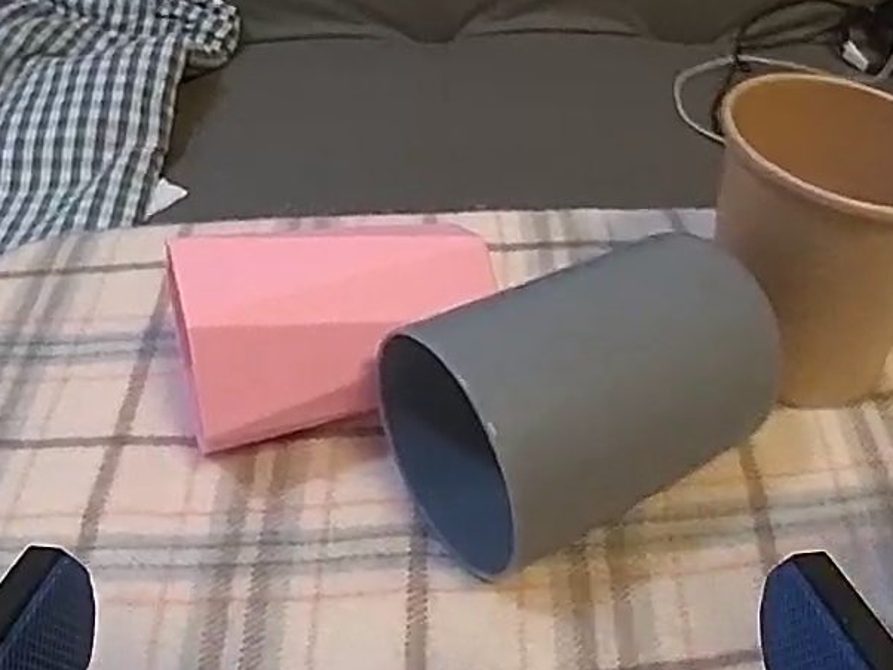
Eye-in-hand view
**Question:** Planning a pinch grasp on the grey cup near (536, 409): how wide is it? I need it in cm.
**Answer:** Best guess: 6.6 centimeters.

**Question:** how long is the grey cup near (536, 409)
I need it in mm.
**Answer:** Looks like 117 millimeters.

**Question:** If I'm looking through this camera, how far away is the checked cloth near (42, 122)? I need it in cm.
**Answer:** It's 77.0 centimeters away.

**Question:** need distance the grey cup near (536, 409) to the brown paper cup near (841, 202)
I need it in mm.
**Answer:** roughly 111 millimeters

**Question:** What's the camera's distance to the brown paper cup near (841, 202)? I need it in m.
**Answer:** 0.240 meters.

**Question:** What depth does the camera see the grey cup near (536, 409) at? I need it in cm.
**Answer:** The grey cup near (536, 409) sits about 21.3 centimeters away.

